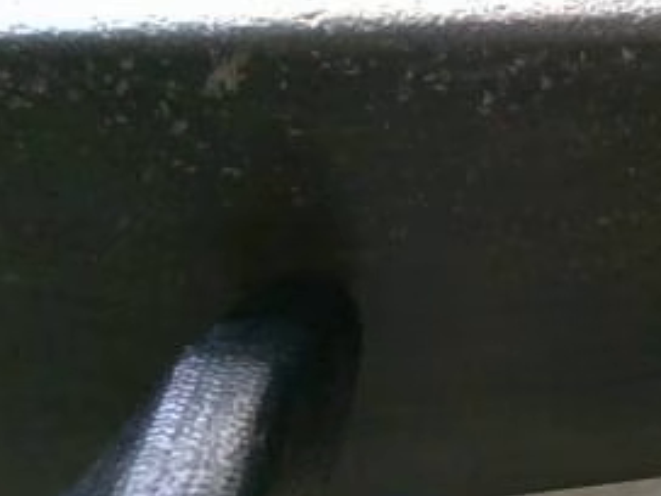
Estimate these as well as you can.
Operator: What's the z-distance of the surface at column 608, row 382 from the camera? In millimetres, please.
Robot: 116
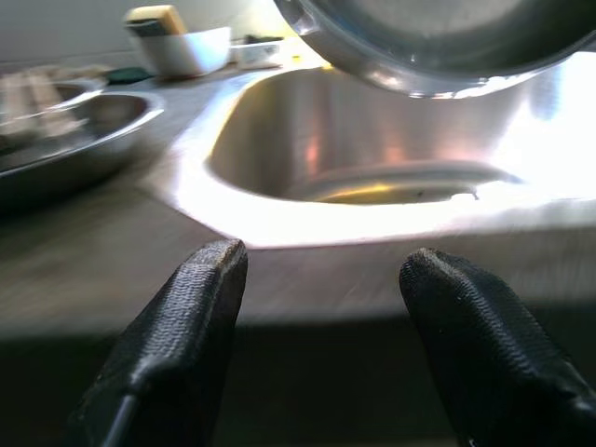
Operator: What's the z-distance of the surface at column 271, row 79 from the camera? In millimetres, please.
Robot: 486
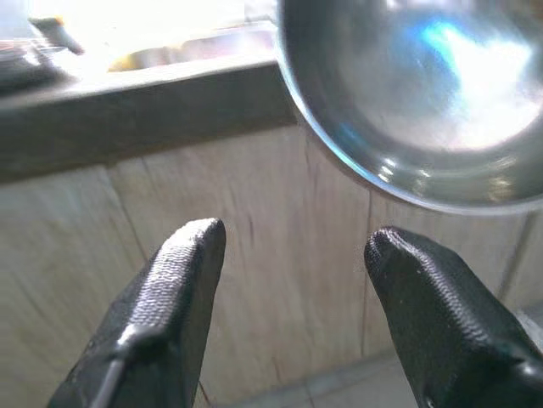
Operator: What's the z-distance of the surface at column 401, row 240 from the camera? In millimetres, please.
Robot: 88
